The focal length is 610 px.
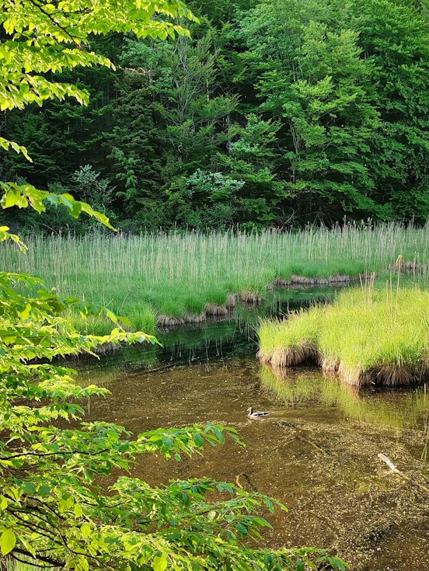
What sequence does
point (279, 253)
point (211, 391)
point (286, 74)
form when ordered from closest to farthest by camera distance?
1. point (211, 391)
2. point (279, 253)
3. point (286, 74)

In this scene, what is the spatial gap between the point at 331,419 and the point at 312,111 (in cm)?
2130

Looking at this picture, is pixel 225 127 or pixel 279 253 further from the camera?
pixel 225 127

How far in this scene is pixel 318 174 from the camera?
2720 cm

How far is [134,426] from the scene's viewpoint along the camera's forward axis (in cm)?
589

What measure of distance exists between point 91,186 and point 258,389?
17.6 m

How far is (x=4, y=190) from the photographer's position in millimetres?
1503

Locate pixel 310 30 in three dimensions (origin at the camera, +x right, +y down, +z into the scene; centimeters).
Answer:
(382, -1015, 2521)

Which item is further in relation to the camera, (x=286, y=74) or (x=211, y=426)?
(x=286, y=74)

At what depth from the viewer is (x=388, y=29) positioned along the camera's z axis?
1093 inches

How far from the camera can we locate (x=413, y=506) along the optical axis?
14.3 feet

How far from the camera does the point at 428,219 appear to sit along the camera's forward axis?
2638 cm

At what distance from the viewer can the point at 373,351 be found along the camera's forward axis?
7.73m

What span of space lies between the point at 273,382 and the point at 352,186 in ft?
65.7

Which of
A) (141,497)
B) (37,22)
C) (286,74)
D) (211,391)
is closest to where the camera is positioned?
(141,497)

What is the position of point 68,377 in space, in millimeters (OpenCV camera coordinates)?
(-733, 463, 3055)

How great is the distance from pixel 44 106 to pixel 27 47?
73.4ft

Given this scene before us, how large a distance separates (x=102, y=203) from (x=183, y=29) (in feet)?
67.6

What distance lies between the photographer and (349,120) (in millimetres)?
27338

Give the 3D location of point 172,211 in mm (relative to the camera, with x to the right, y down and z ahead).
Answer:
(-1683, -2940, 24873)

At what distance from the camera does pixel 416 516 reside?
424 cm

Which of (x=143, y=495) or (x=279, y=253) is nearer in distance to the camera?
(x=143, y=495)

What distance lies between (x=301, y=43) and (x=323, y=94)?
3616 mm
